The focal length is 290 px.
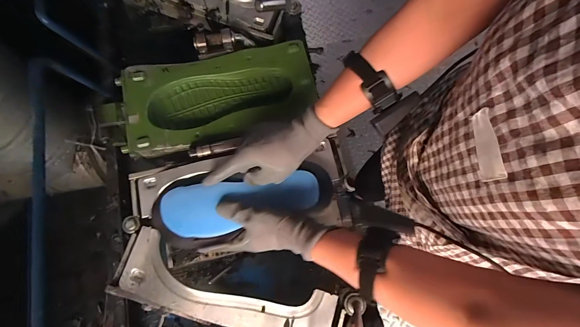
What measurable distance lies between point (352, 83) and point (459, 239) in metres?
0.24

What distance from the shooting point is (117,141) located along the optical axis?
20.78 inches

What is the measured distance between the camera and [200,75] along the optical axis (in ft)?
1.87

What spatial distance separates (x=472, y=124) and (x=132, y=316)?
0.68 meters

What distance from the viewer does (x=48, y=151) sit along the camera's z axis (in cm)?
80.8

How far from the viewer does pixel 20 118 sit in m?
0.71

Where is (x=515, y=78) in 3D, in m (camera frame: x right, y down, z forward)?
(0.162, -0.061, 0.205)

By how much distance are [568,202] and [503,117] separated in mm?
75

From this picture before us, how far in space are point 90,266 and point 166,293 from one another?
3.355 ft

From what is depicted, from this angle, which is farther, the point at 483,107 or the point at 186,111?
the point at 186,111

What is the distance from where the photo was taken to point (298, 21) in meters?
0.64

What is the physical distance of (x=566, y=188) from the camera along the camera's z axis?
7.00 inches

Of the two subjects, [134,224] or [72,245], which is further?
[72,245]

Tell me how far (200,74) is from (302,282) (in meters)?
0.47

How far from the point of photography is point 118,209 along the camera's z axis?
2.027ft

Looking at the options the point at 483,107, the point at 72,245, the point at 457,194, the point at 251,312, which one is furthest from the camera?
the point at 72,245

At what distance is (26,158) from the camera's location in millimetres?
760

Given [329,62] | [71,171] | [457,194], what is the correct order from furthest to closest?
1. [329,62]
2. [71,171]
3. [457,194]

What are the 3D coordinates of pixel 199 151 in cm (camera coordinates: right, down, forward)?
(-15.7, -2.0, 49.6)

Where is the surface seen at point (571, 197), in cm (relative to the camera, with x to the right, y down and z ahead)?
(17.3, 2.1, 17.5)

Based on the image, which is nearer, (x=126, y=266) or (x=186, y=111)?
(x=126, y=266)

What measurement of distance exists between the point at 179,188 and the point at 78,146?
0.64 m

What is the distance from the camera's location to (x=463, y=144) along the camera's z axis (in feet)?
0.92
